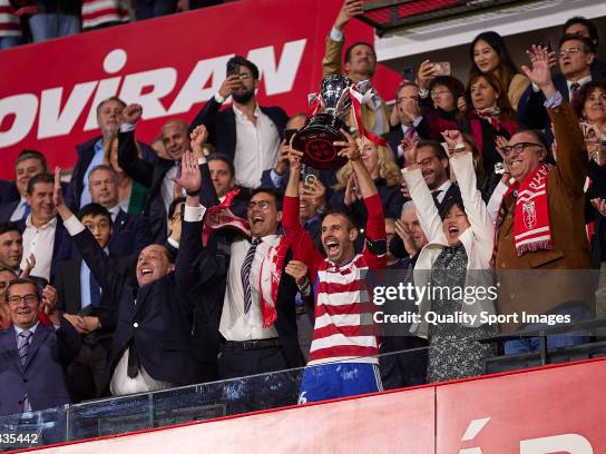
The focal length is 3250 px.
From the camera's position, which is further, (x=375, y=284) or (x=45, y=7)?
(x=45, y=7)

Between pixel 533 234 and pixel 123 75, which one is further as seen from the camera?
pixel 123 75

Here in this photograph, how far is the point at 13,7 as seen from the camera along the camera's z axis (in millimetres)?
27059

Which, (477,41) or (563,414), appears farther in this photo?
(477,41)

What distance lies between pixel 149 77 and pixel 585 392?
13.3 m

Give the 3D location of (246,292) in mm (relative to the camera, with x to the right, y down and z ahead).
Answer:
(-291, 337, 16828)

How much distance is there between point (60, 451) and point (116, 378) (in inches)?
79.5

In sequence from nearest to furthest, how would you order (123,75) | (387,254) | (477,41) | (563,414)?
(563,414), (387,254), (477,41), (123,75)

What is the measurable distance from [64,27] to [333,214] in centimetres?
1118

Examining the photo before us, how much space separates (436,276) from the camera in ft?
49.1

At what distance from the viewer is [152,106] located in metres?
25.8

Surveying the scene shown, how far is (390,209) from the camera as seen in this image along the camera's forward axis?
1852 centimetres

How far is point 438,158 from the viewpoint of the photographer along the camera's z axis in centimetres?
1734

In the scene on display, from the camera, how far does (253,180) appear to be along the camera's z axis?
21000 millimetres

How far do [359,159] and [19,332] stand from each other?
2.65 meters

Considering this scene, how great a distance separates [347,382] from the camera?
47.6 feet

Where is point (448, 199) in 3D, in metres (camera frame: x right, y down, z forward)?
(0.76, -0.14, 17.06)

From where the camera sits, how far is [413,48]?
74.8ft

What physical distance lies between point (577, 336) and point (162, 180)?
814 cm

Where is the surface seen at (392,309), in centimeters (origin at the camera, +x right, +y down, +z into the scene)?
(41, 38, 1479)

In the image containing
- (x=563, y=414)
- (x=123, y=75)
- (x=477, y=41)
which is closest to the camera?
(x=563, y=414)

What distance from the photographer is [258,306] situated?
1670 cm

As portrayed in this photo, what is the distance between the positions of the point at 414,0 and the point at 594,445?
9.36 m
